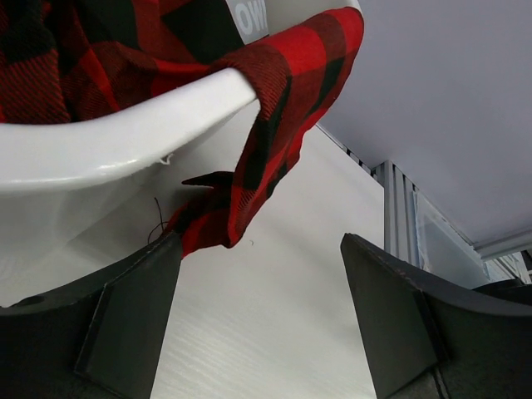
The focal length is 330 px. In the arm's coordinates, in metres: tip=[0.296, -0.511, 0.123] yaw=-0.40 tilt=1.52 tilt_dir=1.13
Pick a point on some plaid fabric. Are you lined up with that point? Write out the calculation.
Plaid fabric: pixel (179, 39)
Where the gripper would land if lowered vertically: (163, 307)
Error right in the picture ≈ -0.064 m (as if seen from straight overhead; perspective puts the point's pixel right of the landing spot)
Error up in the picture ≈ 0.100 m
Picture right, in the arm's axes = (cos(yaw), sin(yaw)) = (cos(-0.40), sin(-0.40)) = (0.921, -0.389)
Picture up, in the arm's axes = (-sin(yaw), cos(yaw)) = (0.389, 0.921)
Move = error right × picture right + error up × picture up = -0.064 × (0.921, -0.389) + 0.100 × (0.389, 0.921) = (-0.020, 0.117) m
Target = tip + move = (0.296, -0.511) + (-0.020, 0.117) = (0.276, -0.394) m
Length of the move = √((-0.020)² + 0.117²) = 0.119 m
Lined up (within 0.02 m)? 0.119 ≥ 0.02, so no
